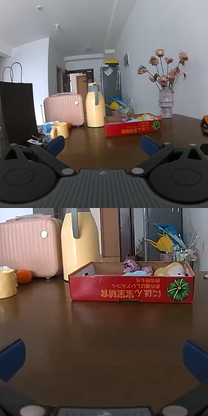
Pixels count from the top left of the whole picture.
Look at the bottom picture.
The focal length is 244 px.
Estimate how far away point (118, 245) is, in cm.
529.7
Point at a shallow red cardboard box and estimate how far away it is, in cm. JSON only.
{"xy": [131, 289], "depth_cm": 59.9}
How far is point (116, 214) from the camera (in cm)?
514.3
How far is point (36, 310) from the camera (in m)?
0.583
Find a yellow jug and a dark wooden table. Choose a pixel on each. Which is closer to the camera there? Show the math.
Yellow jug: pixel (78, 241), depth ≈ 81.6 cm
Dark wooden table: pixel (104, 325), depth ≈ 48.5 cm
Comparison: 48.5 < 81.6
Answer: dark wooden table
